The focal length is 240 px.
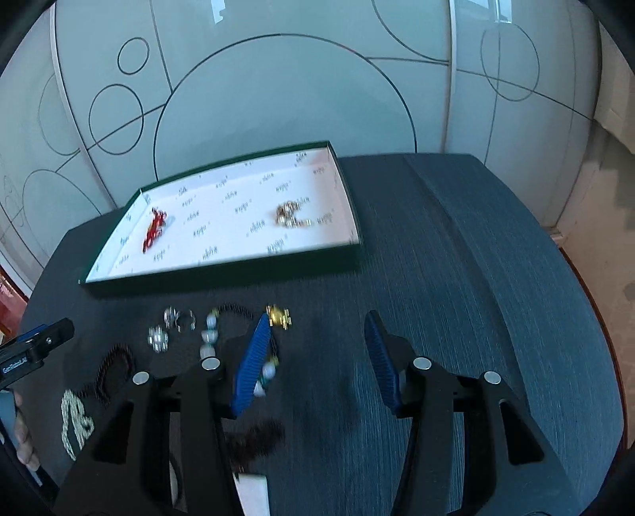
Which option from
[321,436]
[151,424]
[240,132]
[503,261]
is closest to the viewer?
[151,424]

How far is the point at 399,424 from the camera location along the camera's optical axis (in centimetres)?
11.9

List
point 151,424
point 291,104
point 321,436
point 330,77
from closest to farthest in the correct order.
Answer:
point 151,424 < point 321,436 < point 330,77 < point 291,104

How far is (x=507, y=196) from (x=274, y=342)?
344 millimetres

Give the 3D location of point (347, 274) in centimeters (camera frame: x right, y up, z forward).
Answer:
(2.5, -1.5, 20.4)

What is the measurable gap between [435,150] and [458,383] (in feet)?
1.46

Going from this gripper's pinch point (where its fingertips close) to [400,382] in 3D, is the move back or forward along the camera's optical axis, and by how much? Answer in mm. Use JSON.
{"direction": "back", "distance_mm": 60}

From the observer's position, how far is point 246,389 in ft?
0.23

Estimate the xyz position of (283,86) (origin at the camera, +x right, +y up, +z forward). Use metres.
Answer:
(-0.051, 0.260, 0.305)

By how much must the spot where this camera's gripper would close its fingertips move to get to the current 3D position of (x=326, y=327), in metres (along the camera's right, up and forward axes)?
(0.005, -0.015, 0.044)

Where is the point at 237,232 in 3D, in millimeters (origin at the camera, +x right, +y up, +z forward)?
(-88, 27, 258)

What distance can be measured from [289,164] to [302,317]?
24.1 centimetres

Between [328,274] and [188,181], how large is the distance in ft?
0.94

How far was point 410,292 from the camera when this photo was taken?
0.18m

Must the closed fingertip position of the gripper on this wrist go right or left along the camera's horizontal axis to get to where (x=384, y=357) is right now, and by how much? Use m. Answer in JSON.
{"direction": "right", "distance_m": 0.023}

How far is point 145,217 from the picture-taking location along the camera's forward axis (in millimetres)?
320

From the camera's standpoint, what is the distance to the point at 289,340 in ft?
0.56

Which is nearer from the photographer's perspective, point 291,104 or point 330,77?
point 330,77

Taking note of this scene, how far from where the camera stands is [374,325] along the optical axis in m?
0.10

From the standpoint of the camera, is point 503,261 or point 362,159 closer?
point 503,261

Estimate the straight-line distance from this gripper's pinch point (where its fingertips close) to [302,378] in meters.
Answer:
0.05

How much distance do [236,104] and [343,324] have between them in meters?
0.36

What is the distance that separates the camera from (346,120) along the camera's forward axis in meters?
0.35

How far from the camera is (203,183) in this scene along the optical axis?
1.125 ft

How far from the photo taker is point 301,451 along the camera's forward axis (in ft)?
0.38

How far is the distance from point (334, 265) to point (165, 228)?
9.62 inches
